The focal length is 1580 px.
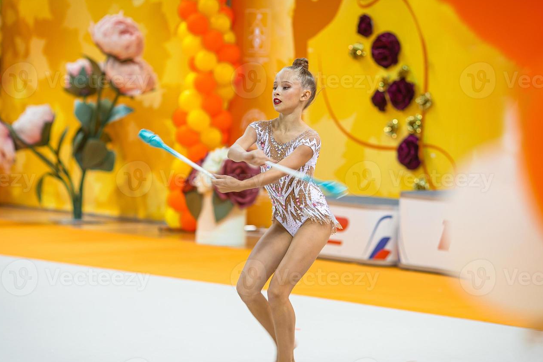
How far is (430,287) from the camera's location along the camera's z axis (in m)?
10.4

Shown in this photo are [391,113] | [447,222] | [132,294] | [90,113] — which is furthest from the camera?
[90,113]

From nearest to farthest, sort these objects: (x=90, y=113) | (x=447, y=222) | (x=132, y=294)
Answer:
1. (x=132, y=294)
2. (x=447, y=222)
3. (x=90, y=113)

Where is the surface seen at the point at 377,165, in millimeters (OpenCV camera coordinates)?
(908, -135, 13529)

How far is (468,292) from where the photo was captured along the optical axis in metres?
10.2

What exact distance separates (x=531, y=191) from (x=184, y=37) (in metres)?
4.52

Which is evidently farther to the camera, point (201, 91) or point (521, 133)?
point (201, 91)

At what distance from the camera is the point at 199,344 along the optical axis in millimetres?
7180

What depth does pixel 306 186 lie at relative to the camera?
238 inches

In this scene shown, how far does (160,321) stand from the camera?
803 cm

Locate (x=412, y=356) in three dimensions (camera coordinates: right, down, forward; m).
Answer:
(0.63, 0.78, 7.05)

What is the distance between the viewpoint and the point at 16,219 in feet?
53.7

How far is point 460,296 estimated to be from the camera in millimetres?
9990

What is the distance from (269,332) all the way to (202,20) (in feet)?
27.3

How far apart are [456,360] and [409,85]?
20.3 ft

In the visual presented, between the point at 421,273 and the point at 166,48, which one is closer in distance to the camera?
the point at 421,273

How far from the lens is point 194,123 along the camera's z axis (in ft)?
46.5

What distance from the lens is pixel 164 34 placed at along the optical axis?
16.5m

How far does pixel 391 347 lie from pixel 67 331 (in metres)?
1.54

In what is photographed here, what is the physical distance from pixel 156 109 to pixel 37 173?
9.42 ft

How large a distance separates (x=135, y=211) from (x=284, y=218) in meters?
11.0

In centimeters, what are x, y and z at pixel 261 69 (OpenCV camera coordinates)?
(-9, -107, 1512)
